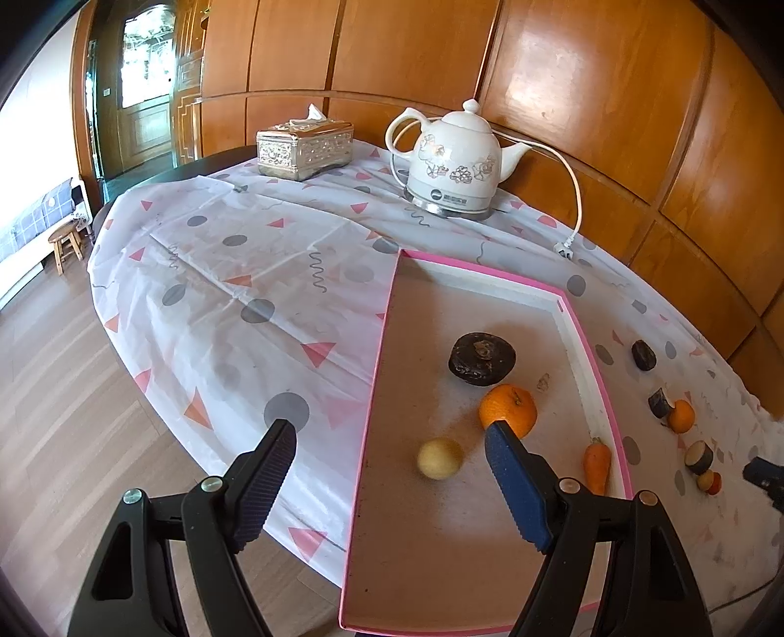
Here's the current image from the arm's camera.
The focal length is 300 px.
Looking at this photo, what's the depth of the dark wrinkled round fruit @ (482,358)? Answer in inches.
8.1 in
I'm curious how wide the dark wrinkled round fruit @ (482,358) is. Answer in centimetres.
4.7 cm
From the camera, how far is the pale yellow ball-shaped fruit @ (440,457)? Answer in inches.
6.0 in
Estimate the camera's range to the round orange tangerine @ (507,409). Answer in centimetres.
17.1 cm
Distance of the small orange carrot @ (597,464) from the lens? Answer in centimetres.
16.5 cm
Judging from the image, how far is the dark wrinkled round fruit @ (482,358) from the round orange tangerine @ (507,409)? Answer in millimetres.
46 mm
